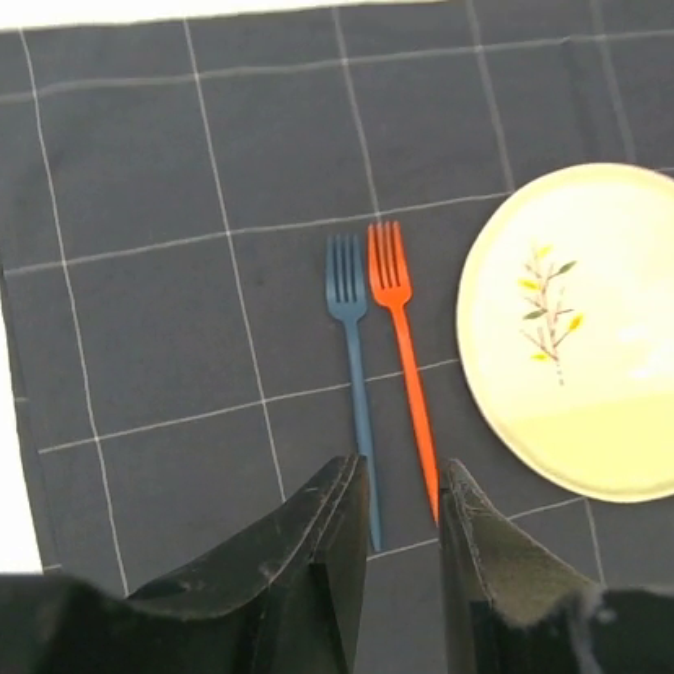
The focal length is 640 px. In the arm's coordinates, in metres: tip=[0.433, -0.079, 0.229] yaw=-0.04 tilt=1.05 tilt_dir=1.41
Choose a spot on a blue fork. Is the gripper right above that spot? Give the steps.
Blue fork: at (345, 267)
Spot straight below the gripper: (341, 479)
Error right in the picture ~ -0.001 m
Error up in the picture ~ 0.121 m
Picture right, in the arm's axes = (cos(yaw), sin(yaw)) = (cos(-0.04), sin(-0.04)) = (0.999, -0.040)
Picture up, in the arm's axes = (-sin(yaw), cos(yaw)) = (0.040, 0.999)
Move = error right * picture right + error up * picture up = -0.001 * (0.999, -0.040) + 0.121 * (0.040, 0.999) = (0.004, 0.121) m
Target = tip + move = (0.433, -0.079) + (0.004, 0.121) = (0.437, 0.042) m
Length of the move = sqrt(0.004**2 + 0.121**2) = 0.121 m
Lined up (within 0.02 m)? 0.121 >= 0.02, so no
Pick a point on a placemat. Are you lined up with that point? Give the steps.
Placemat: at (173, 166)
Spot straight below the gripper: (341, 479)
Error right in the picture ~ -0.100 m
Error up in the picture ~ 0.173 m
Picture right, in the arm's axes = (cos(yaw), sin(yaw)) = (cos(-0.04), sin(-0.04)) = (0.999, -0.040)
Picture up, in the arm's axes = (-sin(yaw), cos(yaw)) = (0.040, 0.999)
Move = error right * picture right + error up * picture up = -0.100 * (0.999, -0.040) + 0.173 * (0.040, 0.999) = (-0.093, 0.177) m
Target = tip + move = (0.433, -0.079) + (-0.093, 0.177) = (0.340, 0.098) m
Length of the move = sqrt((-0.093)**2 + 0.177**2) = 0.200 m
Lined up (within 0.02 m)? 0.200 >= 0.02, so no
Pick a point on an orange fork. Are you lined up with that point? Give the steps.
Orange fork: at (389, 277)
Spot straight below the gripper: (341, 479)
Error right in the picture ~ 0.024 m
Error up in the picture ~ 0.117 m
Picture right, in the arm's axes = (cos(yaw), sin(yaw)) = (cos(-0.04), sin(-0.04)) = (0.999, -0.040)
Picture up, in the arm's axes = (-sin(yaw), cos(yaw)) = (0.040, 0.999)
Move = error right * picture right + error up * picture up = 0.024 * (0.999, -0.040) + 0.117 * (0.040, 0.999) = (0.029, 0.116) m
Target = tip + move = (0.433, -0.079) + (0.029, 0.116) = (0.462, 0.037) m
Length of the move = sqrt(0.029**2 + 0.116**2) = 0.120 m
Lined up (within 0.02 m)? 0.120 >= 0.02, so no
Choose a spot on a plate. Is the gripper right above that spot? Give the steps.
Plate: at (617, 332)
Spot straight below the gripper: (341, 479)
Error right in the picture ~ 0.167 m
Error up in the picture ~ 0.092 m
Picture right, in the arm's axes = (cos(yaw), sin(yaw)) = (cos(-0.04), sin(-0.04)) = (0.999, -0.040)
Picture up, in the arm's axes = (-sin(yaw), cos(yaw)) = (0.040, 0.999)
Move = error right * picture right + error up * picture up = 0.167 * (0.999, -0.040) + 0.092 * (0.040, 0.999) = (0.171, 0.085) m
Target = tip + move = (0.433, -0.079) + (0.171, 0.085) = (0.604, 0.006) m
Length of the move = sqrt(0.171**2 + 0.085**2) = 0.191 m
Lined up (within 0.02 m)? 0.191 >= 0.02, so no
